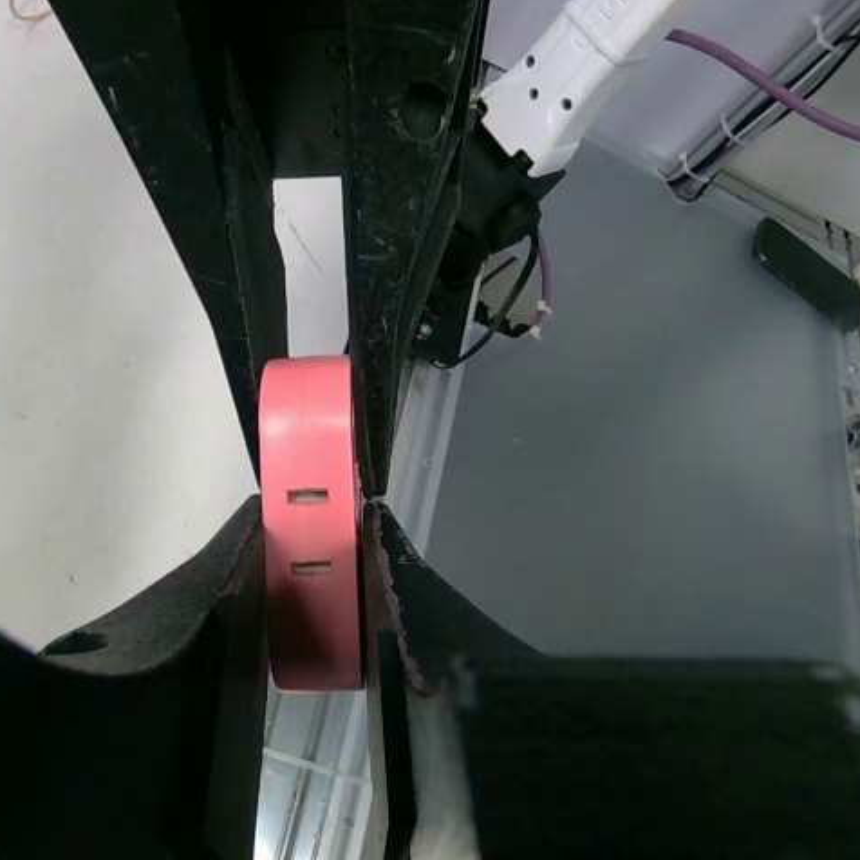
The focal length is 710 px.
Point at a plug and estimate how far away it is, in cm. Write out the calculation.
Location: (313, 537)
Edge pixels: (304, 358), (321, 690)
Size in the image = sqrt((321 - 304)^2 + (690 - 358)^2) = 332 px
Actual size ≈ 6.1 cm
Distance from the camera = focal length * actual size / size in the image = 710 * 6.1 / 332 = 13.0 cm
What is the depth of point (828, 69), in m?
0.626
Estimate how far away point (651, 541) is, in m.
0.570
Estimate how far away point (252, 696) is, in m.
0.121
